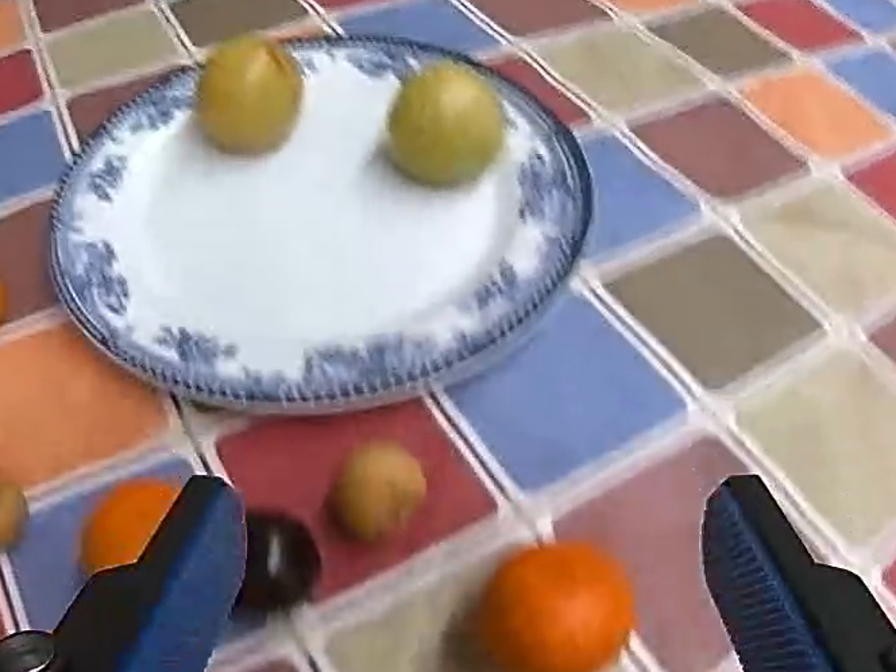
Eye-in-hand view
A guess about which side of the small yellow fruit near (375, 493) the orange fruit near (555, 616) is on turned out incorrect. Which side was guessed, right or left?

left

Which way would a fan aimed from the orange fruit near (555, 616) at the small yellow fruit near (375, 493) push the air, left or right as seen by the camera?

left

